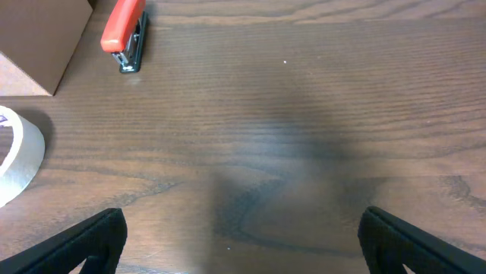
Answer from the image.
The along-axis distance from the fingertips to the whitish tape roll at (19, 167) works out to 9 centimetres.
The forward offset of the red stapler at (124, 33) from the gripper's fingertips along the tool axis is 17 centimetres.
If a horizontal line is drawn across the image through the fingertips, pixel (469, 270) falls below it.
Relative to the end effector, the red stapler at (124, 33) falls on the left.
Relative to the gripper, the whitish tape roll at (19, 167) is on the left.
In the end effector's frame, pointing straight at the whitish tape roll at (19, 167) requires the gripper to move down.
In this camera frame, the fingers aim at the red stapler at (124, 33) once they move up.
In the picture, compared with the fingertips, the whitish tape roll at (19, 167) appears higher.
